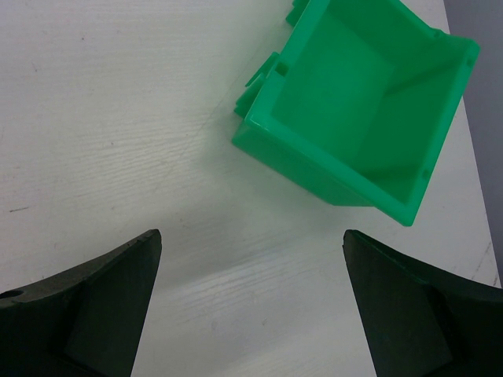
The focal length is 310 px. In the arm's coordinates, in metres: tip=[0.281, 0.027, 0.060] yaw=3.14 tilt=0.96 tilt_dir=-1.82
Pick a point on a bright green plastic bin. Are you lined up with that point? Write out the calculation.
Bright green plastic bin: pixel (348, 111)
Spot straight below the gripper: (221, 222)
Error right in the picture ≈ 0.107 m
Error up in the picture ≈ 0.089 m
Picture right, in the arm's axes = (cos(yaw), sin(yaw)) = (cos(3.14), sin(3.14)) = (-1.000, 0.002)
Picture up, in the arm's axes = (-sin(yaw), cos(yaw)) = (-0.002, -1.000)
Move = error right × picture right + error up × picture up = 0.107 × (-1.000, 0.002) + 0.089 × (-0.002, -1.000) = (-0.107, -0.089) m
New position = tip + move = (0.281, 0.027) + (-0.107, -0.089) = (0.174, -0.062) m
Distance to move = √((-0.107)² + (-0.089)²) = 0.139 m
Lined up (within 0.02 m)? 0.139 ≥ 0.02, so no
